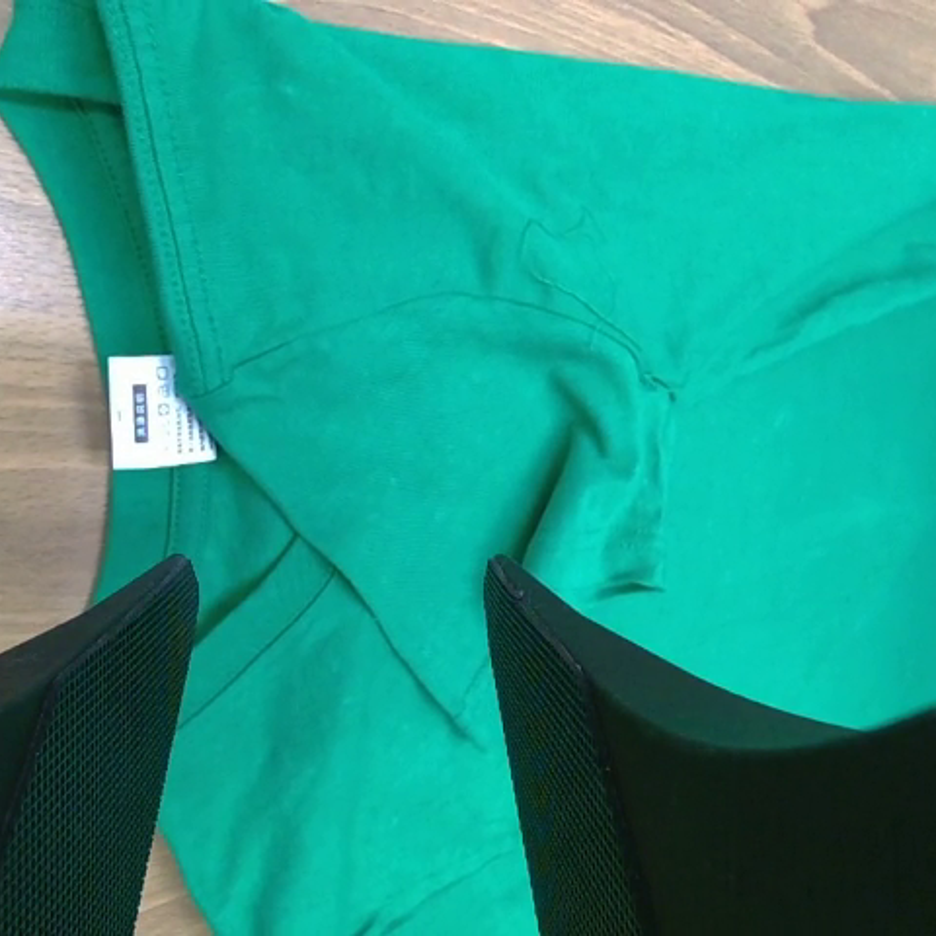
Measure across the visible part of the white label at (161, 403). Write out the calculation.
Physical size: about 3.0 cm
Edges: (159, 357), (164, 466)
Size in pixels = sqrt((164 - 159)^2 + (466 - 357)^2) = 109 px
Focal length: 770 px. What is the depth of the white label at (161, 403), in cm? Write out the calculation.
Depth = focal length * physical size / size in pixels = 770 * 3.0 / 109 = 21.2 cm
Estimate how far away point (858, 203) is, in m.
0.348
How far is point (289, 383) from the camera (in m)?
0.230
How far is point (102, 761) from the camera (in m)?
0.100
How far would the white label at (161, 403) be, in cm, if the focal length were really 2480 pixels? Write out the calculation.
Depth = focal length * physical size / size in pixels = 2480 * 3.0 / 109 = 68.3 cm
